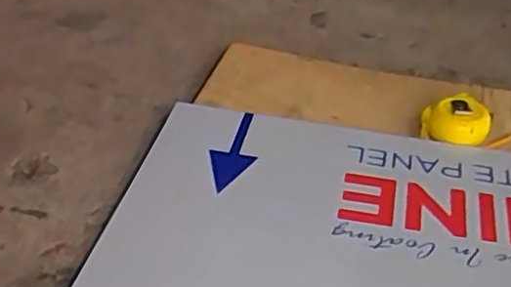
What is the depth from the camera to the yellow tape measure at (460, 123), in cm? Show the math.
Edges: (419, 119), (492, 119)
True size parallel to the image plane ≈ 9.1 cm
Size in the image = 492 - 419 = 73 px
Focal length ≈ 630 px
Depth = focal length × true size / size in the image = 630 × 9.1 / 73 = 78.5 cm
